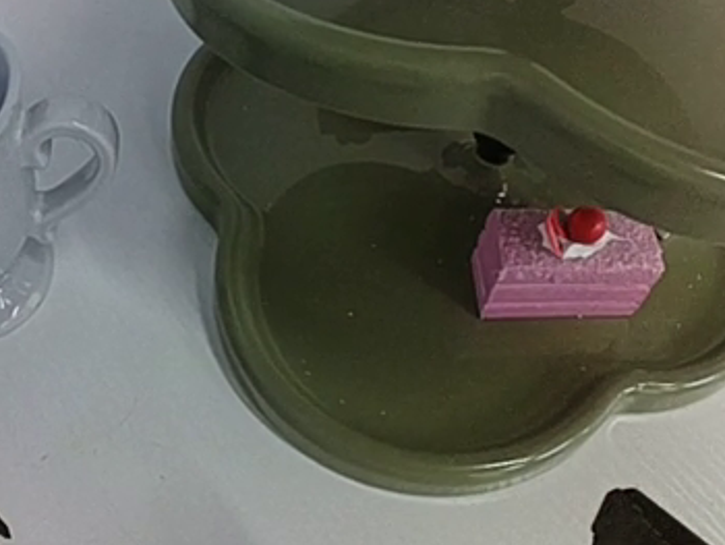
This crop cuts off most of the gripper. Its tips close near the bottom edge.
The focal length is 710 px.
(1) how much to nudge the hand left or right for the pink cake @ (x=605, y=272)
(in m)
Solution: About 0.109 meters right, I think.
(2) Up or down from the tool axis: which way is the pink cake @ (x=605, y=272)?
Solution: Shift down.
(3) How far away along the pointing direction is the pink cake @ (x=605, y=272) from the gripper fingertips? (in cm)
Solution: Something like 13.6 centimeters.
